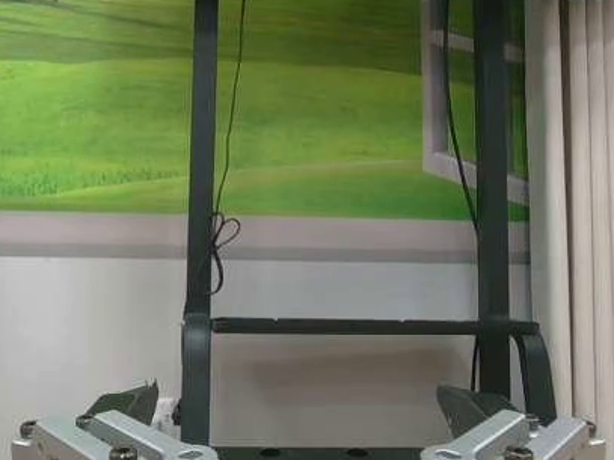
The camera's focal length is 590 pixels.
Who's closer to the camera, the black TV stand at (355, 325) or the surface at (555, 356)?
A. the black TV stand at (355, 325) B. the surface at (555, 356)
A. the black TV stand at (355, 325)

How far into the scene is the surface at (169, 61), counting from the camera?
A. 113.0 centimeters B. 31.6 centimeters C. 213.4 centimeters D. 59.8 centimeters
A. 113.0 centimeters

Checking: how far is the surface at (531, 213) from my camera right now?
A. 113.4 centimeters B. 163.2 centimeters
A. 113.4 centimeters

